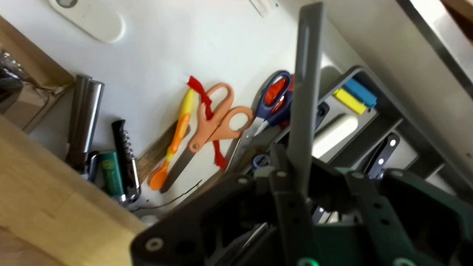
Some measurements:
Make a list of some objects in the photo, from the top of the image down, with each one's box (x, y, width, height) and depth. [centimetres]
- white plastic device: [49, 0, 77, 43], 36.2 cm
- cardboard box: [0, 16, 74, 117], 35.1 cm
- blue-handled scissors: [225, 70, 67, 103], 39.9 cm
- red ribbon: [187, 76, 40, 94], 41.5 cm
- blue plastic clip: [343, 78, 34, 30], 38.1 cm
- orange-handled scissors: [160, 83, 94, 110], 40.6 cm
- yellow plastic clip: [333, 88, 34, 27], 39.1 cm
- orange yellow plastic spoon: [150, 89, 44, 102], 41.5 cm
- white plastic device: [312, 114, 46, 44], 39.5 cm

